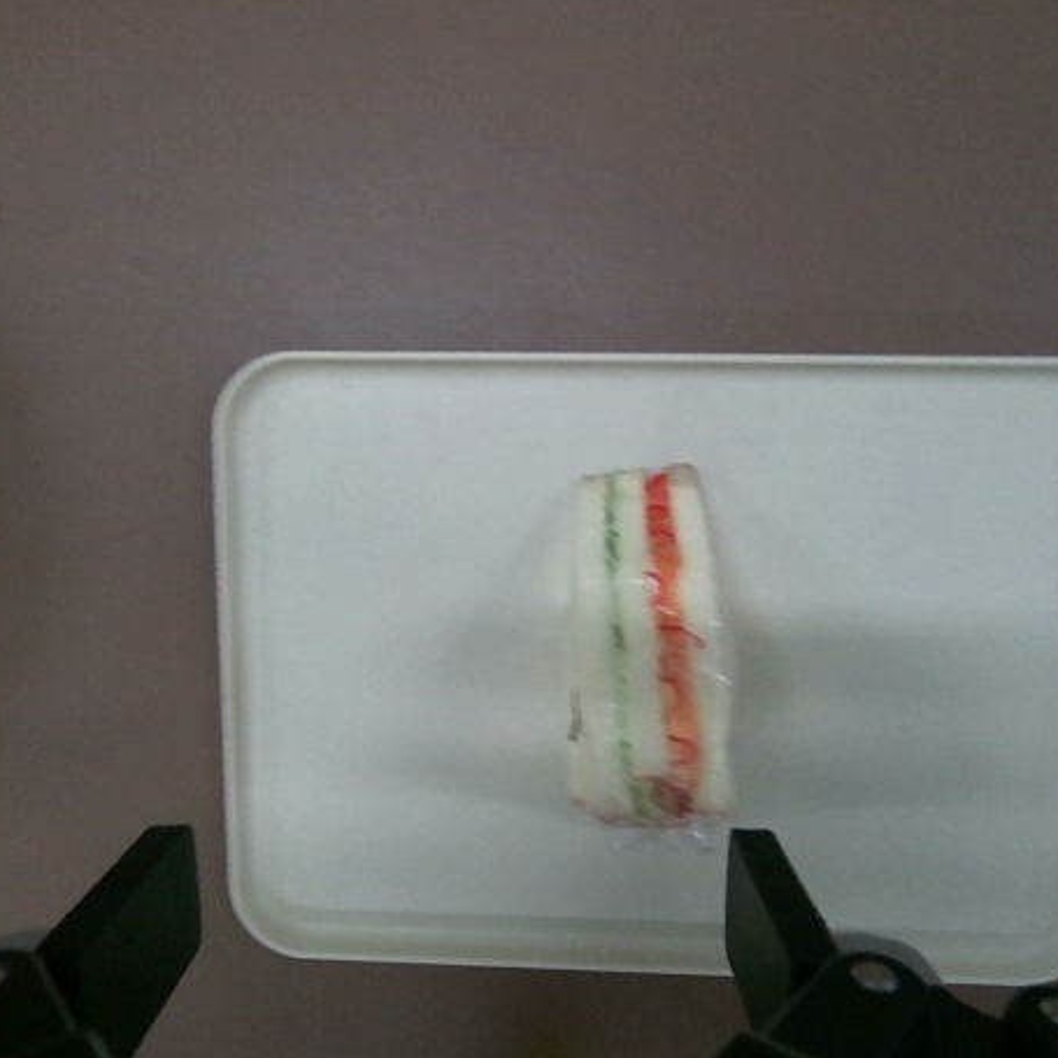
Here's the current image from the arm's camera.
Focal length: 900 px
### Work out how far the sandwich located at (652, 645) is from the camera's viewpoint. Roughly is fine. Reply in plain English.
32 cm or so.

### How wide is the sandwich located at (652, 645) from the gripper's point of view? Roughly is fine. Reply in plain English.
Looks like 6 cm.

### What's the distance to the cream tray located at (903, 587) from the camera position? Roughly is fine. Reply in plain English.
The depth is 37 cm.

### What distance is there between the cream tray located at (903, 587) and the sandwich located at (652, 645)? Roughly is fine. Reply in plain English.
They're about 13 cm apart.

